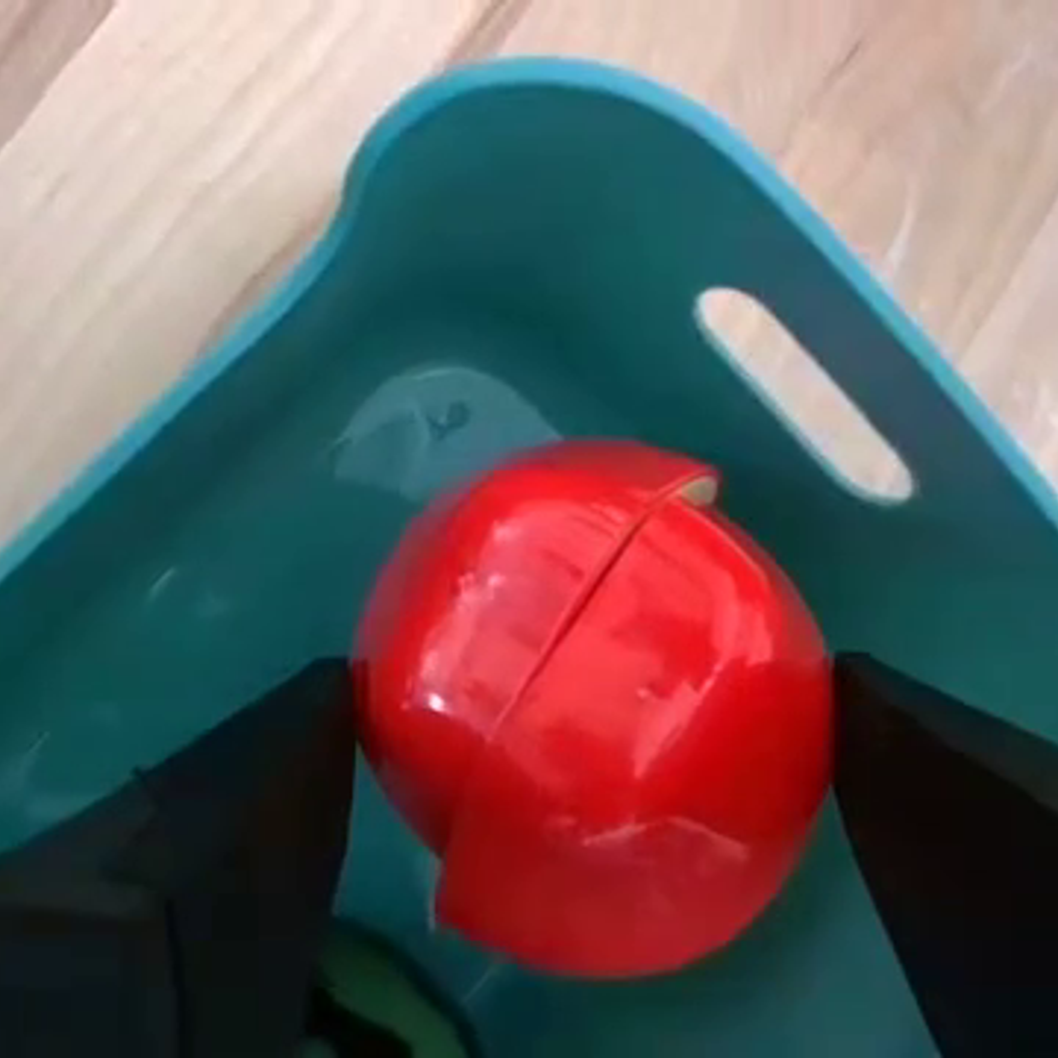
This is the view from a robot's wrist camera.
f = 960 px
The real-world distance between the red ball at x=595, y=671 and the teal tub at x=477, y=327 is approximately 7 cm.
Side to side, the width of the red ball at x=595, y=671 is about 4 cm.
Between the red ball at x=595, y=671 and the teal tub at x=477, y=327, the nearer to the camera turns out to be the red ball.
